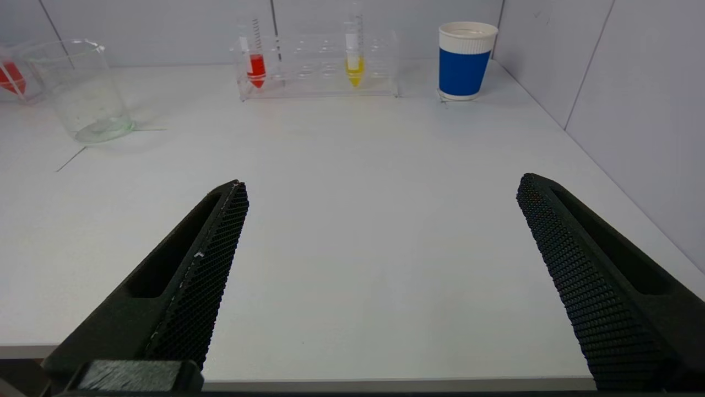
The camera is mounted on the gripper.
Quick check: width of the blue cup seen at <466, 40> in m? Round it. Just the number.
0.06

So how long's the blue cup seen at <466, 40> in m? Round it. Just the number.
0.11

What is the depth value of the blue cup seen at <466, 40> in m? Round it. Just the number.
0.46

